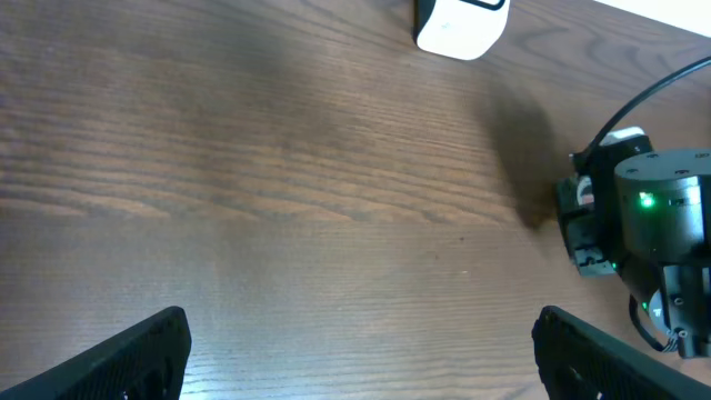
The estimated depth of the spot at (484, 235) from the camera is 40.8 cm.
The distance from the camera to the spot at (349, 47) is 38.6 cm.
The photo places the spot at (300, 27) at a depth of 37.0 cm.
